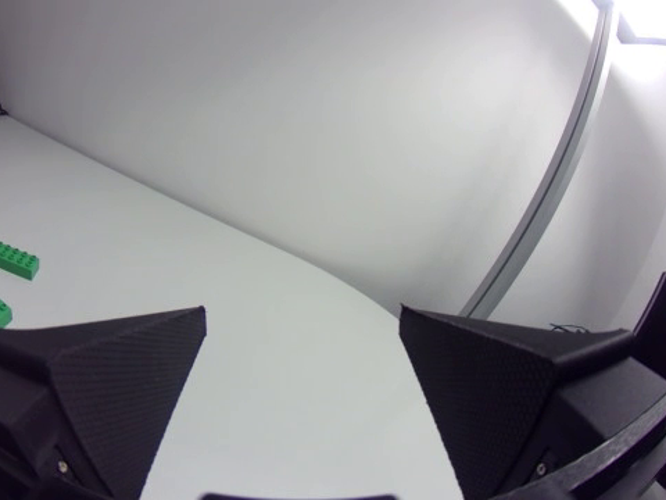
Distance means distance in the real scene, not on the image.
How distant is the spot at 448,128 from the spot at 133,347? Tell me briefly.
Best guess: 85.2cm.
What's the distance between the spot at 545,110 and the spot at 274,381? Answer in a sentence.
The distance is about 102.5cm.
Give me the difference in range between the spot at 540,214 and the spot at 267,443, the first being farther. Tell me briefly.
30.6cm.
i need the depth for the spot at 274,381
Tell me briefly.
Maybe 40.5cm.
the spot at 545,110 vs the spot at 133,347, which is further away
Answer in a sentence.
That's the spot at 545,110.
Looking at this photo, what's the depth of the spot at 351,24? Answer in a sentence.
The spot at 351,24 sits about 62.8cm away.
